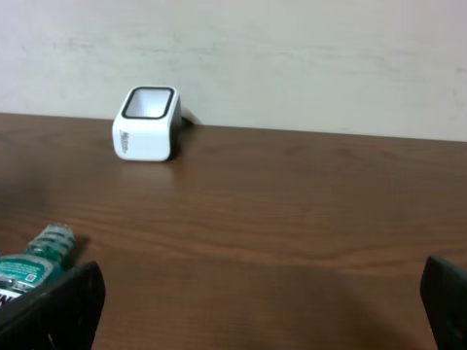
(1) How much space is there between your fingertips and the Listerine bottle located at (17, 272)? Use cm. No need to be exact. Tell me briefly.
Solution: Measured from the fingertips, the Listerine bottle located at (17, 272) is 25 centimetres away.
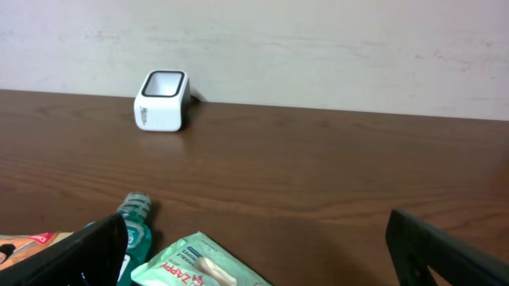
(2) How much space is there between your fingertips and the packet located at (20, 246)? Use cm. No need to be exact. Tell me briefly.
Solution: Measured from the fingertips, the packet located at (20, 246) is 24 centimetres away.
